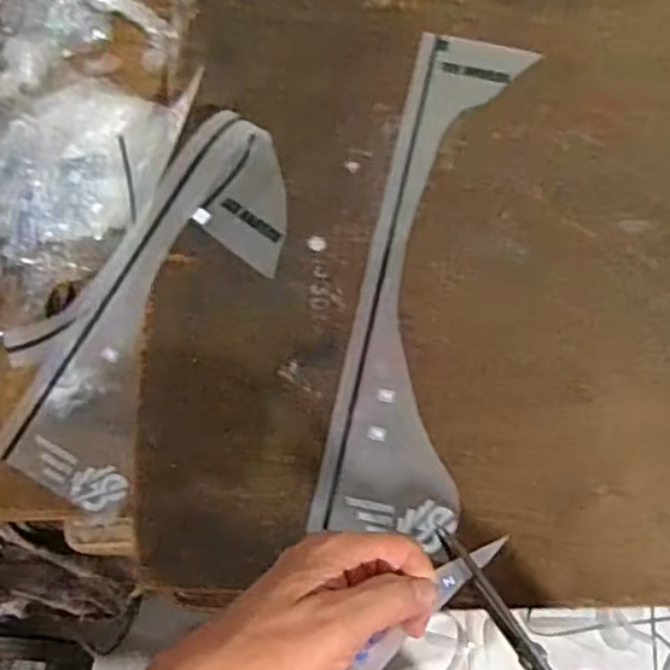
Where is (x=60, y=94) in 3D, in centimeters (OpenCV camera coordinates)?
(-25.3, -21.1, 79.0)

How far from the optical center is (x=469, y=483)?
58.0cm

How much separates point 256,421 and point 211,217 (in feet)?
0.642

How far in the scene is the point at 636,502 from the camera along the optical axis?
0.557 meters

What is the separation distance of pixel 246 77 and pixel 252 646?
57.5 cm

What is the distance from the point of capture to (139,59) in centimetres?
83.4

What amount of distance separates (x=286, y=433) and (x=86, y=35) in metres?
0.478

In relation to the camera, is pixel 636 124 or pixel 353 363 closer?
pixel 353 363

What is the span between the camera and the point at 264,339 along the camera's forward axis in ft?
2.117

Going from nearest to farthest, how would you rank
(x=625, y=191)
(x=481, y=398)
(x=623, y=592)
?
(x=623, y=592) → (x=481, y=398) → (x=625, y=191)

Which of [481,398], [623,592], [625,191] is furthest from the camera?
[625,191]

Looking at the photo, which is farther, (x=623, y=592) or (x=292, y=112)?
(x=292, y=112)

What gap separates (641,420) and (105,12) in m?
0.646

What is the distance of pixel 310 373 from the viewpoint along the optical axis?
0.633m

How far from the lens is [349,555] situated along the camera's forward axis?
33.0 centimetres

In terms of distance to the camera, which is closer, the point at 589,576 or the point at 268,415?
the point at 589,576

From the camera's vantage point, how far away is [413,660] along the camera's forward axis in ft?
4.044

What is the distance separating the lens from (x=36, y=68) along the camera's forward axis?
2.616 feet

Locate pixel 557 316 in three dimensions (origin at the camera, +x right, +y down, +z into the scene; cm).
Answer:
(19.1, -0.9, 63.3)

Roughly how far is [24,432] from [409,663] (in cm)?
86.2

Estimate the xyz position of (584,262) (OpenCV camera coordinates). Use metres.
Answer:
(0.219, -0.055, 0.654)

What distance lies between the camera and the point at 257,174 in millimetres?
713

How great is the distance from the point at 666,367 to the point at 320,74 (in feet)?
1.349
